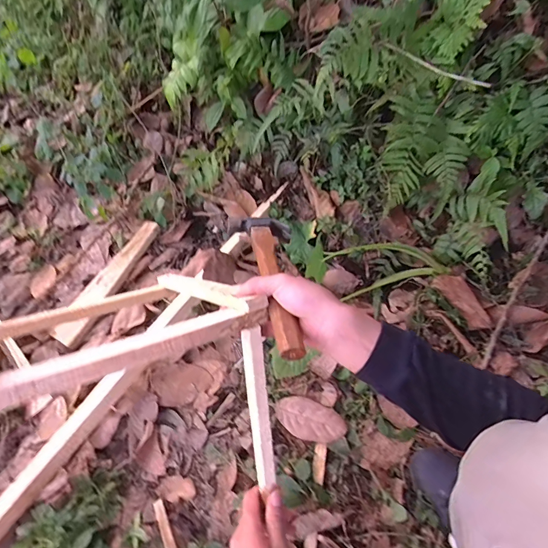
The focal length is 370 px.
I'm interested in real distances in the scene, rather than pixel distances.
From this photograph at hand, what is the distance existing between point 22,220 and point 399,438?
3.579 feet

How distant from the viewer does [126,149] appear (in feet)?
3.442

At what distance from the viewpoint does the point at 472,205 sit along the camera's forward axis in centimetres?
61.8

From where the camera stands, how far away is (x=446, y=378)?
0.361 metres

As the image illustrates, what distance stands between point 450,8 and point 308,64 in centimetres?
27.1

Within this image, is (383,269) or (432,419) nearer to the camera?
(432,419)

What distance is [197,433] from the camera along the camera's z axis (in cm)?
68.2

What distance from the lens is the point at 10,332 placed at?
0.448m

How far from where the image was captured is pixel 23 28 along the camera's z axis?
1262mm

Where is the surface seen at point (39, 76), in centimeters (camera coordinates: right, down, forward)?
(-78.5, -66.2, 122.7)

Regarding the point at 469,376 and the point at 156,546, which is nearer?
the point at 469,376

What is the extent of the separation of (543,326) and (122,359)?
0.629 metres

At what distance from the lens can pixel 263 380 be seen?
412 millimetres

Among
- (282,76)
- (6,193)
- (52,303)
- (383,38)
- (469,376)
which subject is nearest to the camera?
(469,376)

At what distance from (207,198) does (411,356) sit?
71.7 centimetres

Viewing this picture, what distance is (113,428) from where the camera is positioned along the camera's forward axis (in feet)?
2.283

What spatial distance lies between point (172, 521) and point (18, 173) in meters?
1.038

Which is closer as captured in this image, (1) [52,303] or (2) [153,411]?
(2) [153,411]

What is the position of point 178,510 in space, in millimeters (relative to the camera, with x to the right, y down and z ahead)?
(-162, 401, 615)

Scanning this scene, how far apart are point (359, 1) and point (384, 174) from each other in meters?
0.327

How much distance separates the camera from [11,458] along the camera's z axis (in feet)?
2.214

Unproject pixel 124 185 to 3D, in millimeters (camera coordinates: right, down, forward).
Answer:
(-419, -248, 1027)

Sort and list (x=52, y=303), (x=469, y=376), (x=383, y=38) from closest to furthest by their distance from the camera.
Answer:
(x=469, y=376)
(x=383, y=38)
(x=52, y=303)
